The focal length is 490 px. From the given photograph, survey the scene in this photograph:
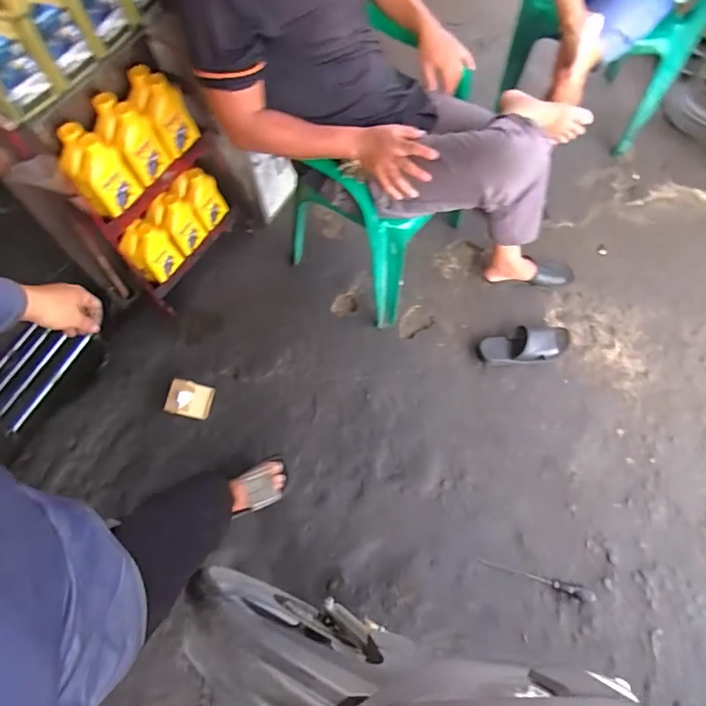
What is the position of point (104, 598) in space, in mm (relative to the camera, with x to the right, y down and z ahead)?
(-268, 264, 522)

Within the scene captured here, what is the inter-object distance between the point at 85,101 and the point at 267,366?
0.813 metres

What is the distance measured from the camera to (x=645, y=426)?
1.417 meters

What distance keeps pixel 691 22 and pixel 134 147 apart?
1.575 meters

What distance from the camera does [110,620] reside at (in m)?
0.516

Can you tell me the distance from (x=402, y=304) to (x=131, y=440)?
0.929 m

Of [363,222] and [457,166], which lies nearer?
[457,166]

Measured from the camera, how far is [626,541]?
1.281 m

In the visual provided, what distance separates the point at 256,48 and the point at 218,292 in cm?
93.3

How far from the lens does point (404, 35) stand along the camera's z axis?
1129 mm

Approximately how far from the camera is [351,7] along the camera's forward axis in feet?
3.099

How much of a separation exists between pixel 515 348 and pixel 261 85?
39.04 inches

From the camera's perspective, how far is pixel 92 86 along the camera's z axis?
1.125 metres

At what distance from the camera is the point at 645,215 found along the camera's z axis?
1690 millimetres

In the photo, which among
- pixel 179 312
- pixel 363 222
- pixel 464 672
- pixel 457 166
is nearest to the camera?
pixel 464 672

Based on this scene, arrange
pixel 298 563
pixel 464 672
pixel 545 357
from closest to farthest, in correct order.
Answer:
pixel 464 672 < pixel 298 563 < pixel 545 357

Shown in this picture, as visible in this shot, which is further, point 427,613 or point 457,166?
point 427,613

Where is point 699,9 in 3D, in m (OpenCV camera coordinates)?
(0.972, -0.963, 1.361)

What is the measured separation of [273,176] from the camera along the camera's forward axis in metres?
1.624

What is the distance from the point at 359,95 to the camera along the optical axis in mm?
1016

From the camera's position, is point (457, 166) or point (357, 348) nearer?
point (457, 166)

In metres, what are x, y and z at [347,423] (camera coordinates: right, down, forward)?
(-0.017, 0.210, 1.440)

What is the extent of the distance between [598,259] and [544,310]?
0.956 feet
